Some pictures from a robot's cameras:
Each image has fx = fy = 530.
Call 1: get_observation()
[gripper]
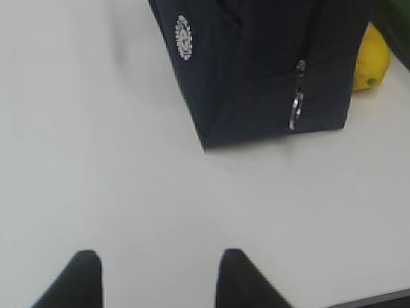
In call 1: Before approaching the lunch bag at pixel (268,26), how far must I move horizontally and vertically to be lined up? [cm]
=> 7.3 right; 2.6 up
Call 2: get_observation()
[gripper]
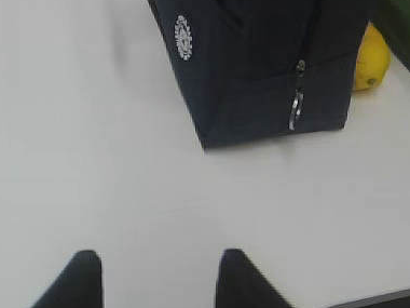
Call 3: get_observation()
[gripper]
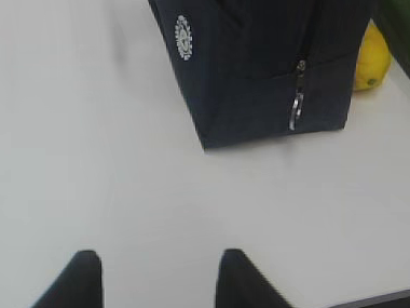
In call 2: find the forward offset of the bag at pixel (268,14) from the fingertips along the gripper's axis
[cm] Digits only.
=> 24.7
